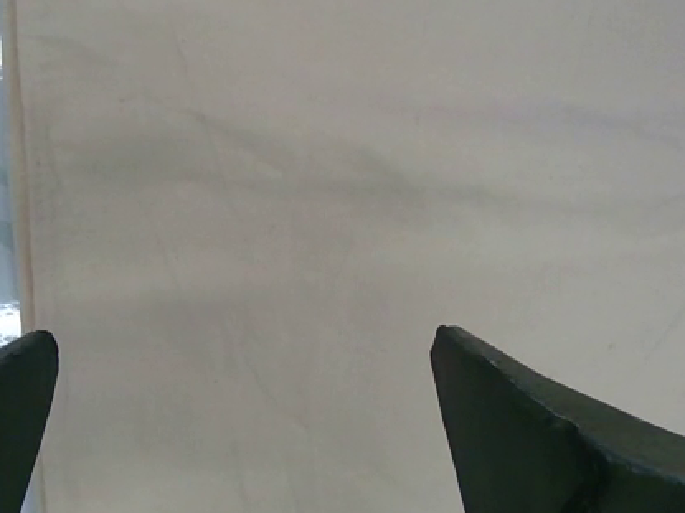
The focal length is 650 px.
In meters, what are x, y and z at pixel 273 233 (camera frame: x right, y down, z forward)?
(-0.031, -0.010, 0.279)

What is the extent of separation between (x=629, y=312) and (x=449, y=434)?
0.815ft

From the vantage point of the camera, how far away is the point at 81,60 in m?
0.240

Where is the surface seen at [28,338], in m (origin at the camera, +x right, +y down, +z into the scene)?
(-0.066, 0.017, 0.129)

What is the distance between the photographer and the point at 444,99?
11.68 inches

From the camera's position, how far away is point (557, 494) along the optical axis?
9.1cm

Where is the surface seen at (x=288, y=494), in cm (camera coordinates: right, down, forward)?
(-2.6, 11.1, 30.4)

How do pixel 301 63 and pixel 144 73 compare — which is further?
pixel 301 63

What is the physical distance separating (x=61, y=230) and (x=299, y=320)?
0.359ft

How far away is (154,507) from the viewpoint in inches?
11.10

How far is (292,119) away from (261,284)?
7.3 cm

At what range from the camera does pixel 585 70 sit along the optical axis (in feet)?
1.047

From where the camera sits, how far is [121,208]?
0.255 metres

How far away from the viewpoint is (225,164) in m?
0.267

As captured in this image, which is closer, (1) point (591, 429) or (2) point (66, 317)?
(1) point (591, 429)

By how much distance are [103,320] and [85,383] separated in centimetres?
2.8

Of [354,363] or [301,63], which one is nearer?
[301,63]

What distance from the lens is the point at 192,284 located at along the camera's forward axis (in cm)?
27.1

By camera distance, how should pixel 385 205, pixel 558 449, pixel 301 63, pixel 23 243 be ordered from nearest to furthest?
pixel 558 449 → pixel 23 243 → pixel 301 63 → pixel 385 205

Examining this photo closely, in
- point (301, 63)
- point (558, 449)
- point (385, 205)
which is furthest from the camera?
point (385, 205)

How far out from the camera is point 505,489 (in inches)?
4.28

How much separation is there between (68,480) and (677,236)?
32.5cm

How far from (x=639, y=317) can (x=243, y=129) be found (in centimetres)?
23.4
